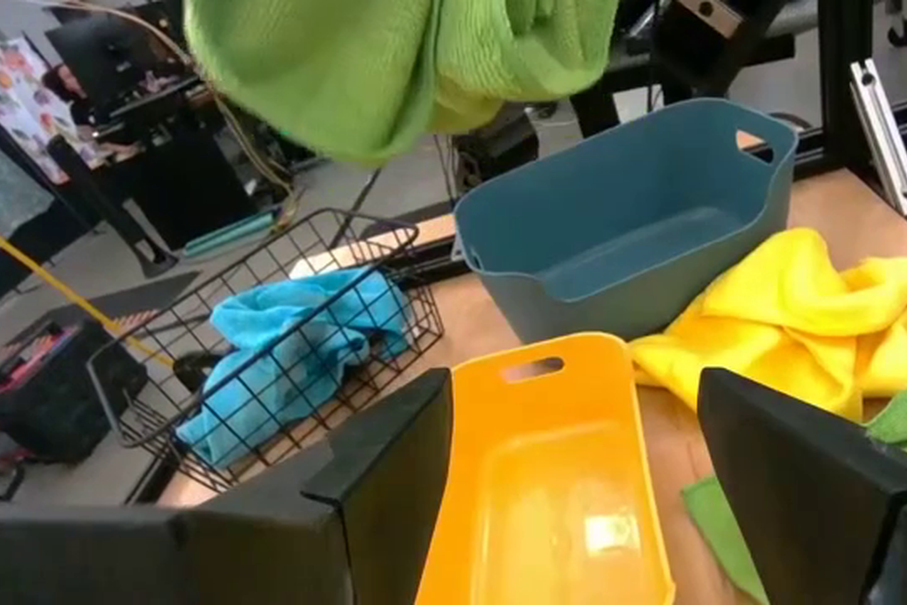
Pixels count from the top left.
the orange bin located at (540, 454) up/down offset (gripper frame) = Down by 18.8 centimeters.
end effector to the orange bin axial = 25.1 centimeters.
